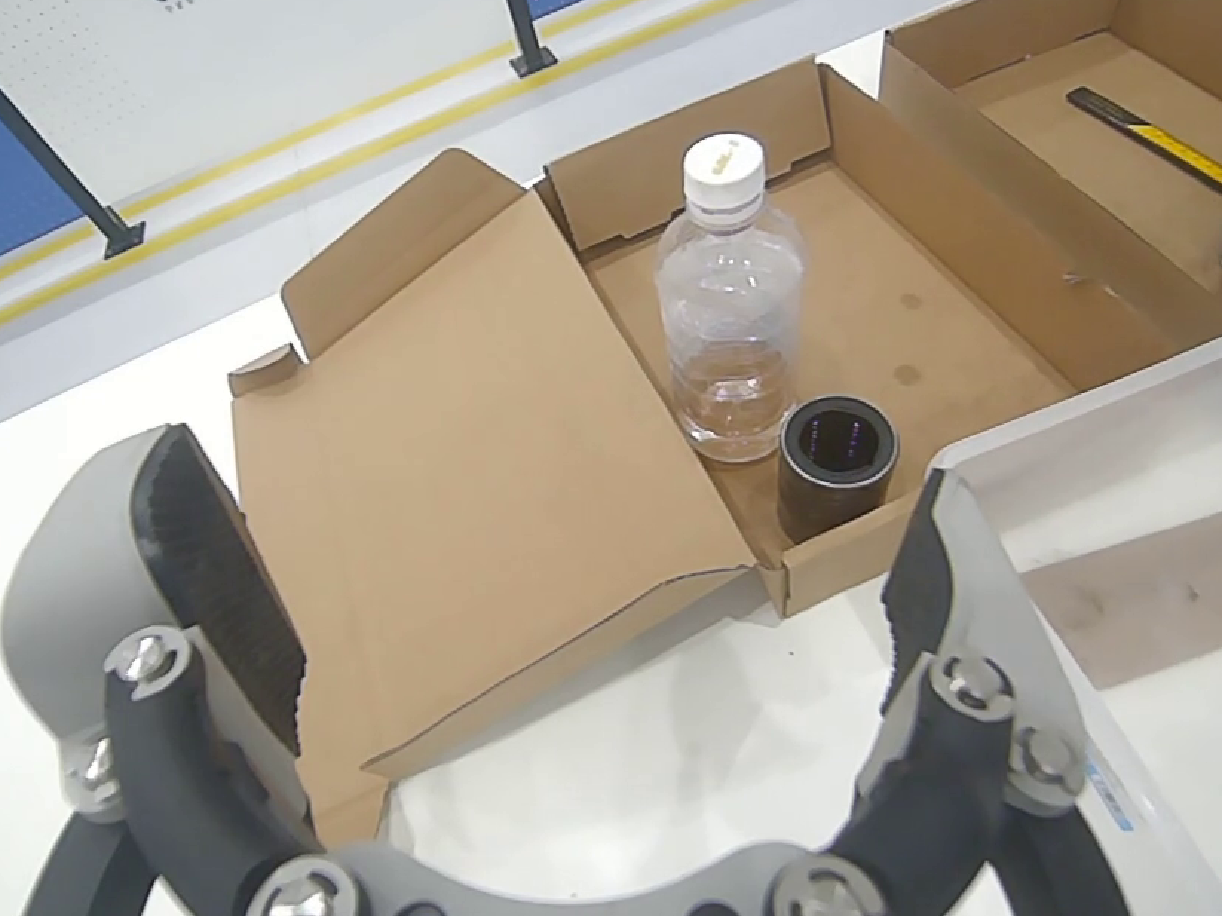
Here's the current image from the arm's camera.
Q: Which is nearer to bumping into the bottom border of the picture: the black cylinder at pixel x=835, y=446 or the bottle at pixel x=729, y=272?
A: the black cylinder
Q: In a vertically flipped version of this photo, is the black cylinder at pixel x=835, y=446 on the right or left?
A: right
